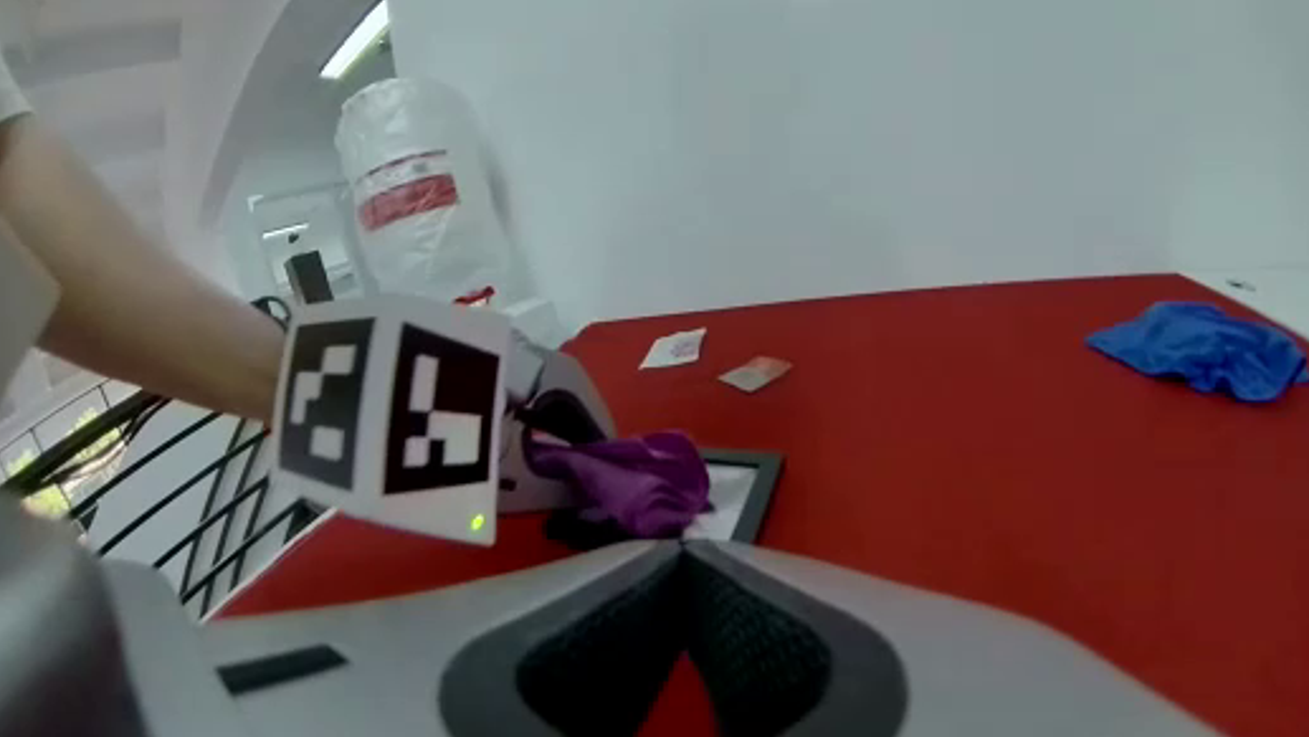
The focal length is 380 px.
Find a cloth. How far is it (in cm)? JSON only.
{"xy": [649, 485], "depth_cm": 21.2}
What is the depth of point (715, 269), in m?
0.69
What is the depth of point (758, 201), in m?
0.62
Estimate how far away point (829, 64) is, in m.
0.49
